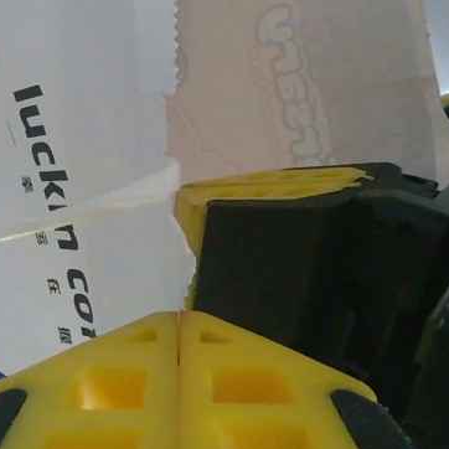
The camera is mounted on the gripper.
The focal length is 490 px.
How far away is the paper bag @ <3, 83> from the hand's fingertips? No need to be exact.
0.09 meters

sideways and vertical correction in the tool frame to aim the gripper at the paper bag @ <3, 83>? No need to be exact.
0.05 meters left and 0.03 meters up

